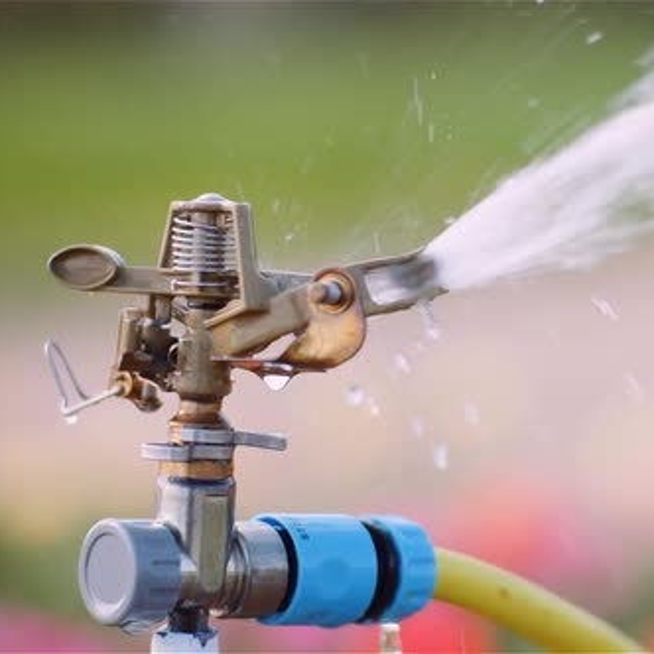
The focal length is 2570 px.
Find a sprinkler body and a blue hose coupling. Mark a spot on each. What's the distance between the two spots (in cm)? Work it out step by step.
Sprinkler body: pixel (201, 444), depth ≈ 73.0 cm
Blue hose coupling: pixel (351, 570), depth ≈ 73.7 cm
Difference in the image plane ≈ 5.6 cm
Depth difference = 73.7 − 73.0 = 0.7 cm
Total distance = √(difference in the image plane² + depth difference²) = √(5.6² + 0.7²) = 5.6 cm
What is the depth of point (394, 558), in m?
0.748
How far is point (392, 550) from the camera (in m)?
0.750
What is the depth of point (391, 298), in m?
0.729
